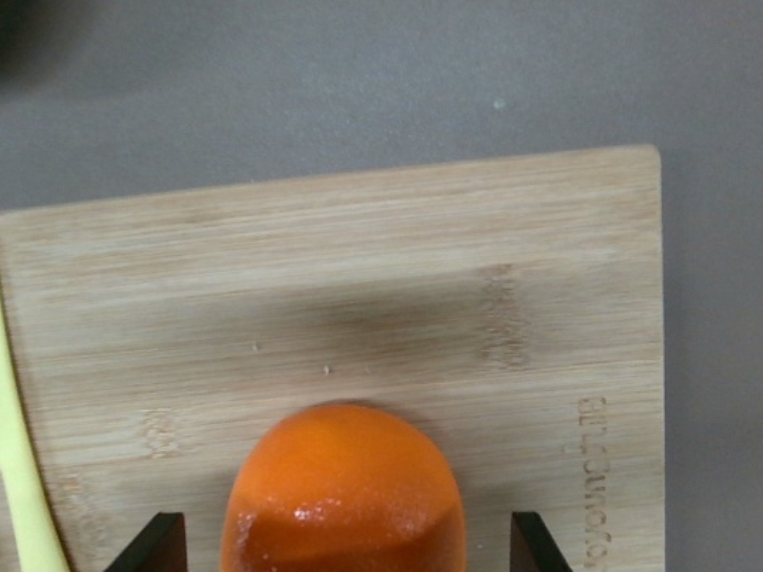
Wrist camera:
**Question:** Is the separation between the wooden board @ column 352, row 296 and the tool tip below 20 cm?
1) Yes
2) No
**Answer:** 1

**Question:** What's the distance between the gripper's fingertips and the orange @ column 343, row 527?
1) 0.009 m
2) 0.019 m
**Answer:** 2

